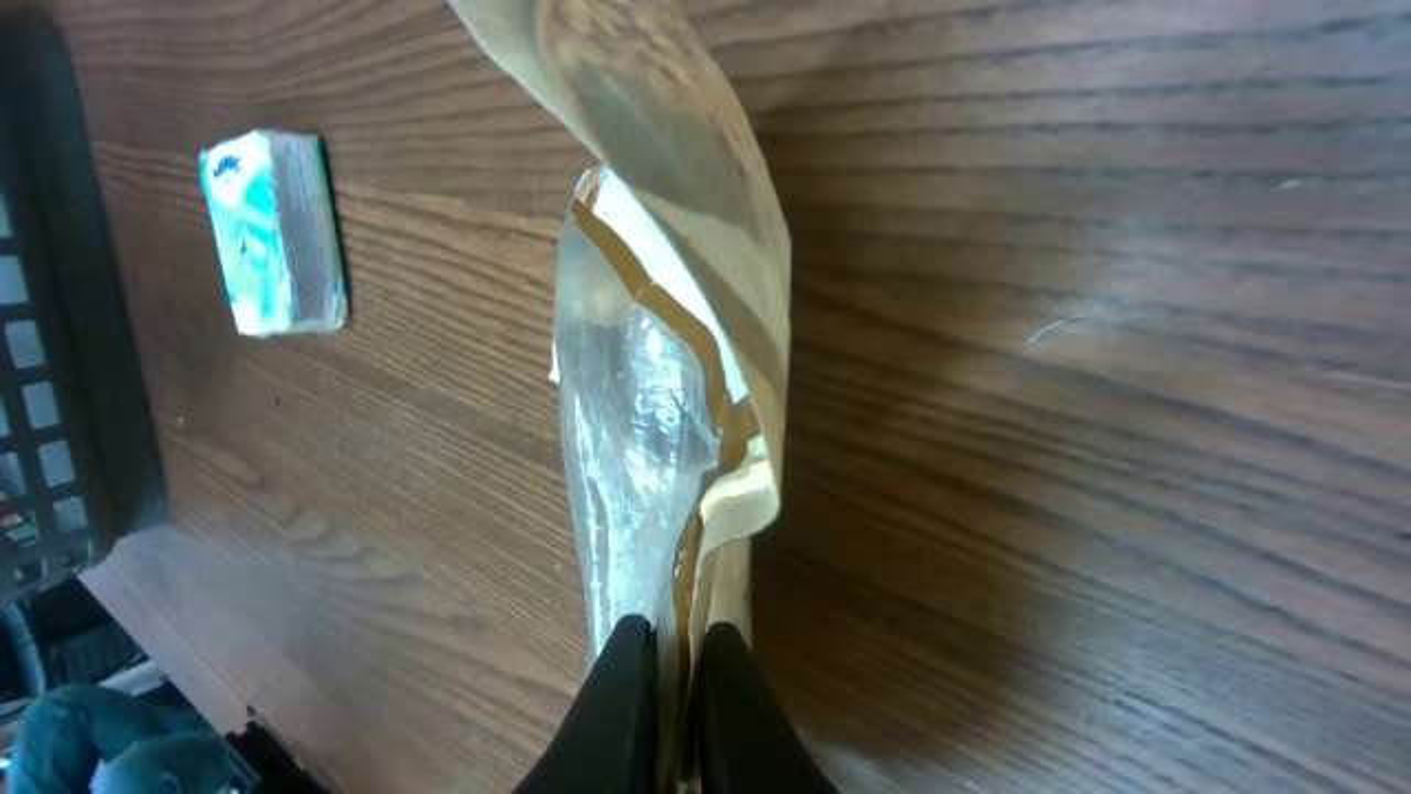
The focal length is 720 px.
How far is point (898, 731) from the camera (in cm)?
18.5
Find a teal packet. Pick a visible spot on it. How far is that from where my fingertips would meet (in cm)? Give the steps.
Where the fingertips would meet: pixel (697, 656), depth ≈ 9.5 cm
Teal packet: pixel (261, 168), depth ≈ 26.1 cm
Forward = object depth - fingertip depth = 26.1 - 9.5 = 16.6 cm
Right of the fingertips ≈ -16.1 cm
Down from the fingertips ≈ -11.8 cm
Distance = sqrt(forward^2 + right^2 + down^2) = sqrt(16.6^2 + (-16.1)^2 + (-11.8)^2) = 26.0 cm
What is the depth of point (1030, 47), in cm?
13.5
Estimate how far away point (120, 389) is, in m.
0.452
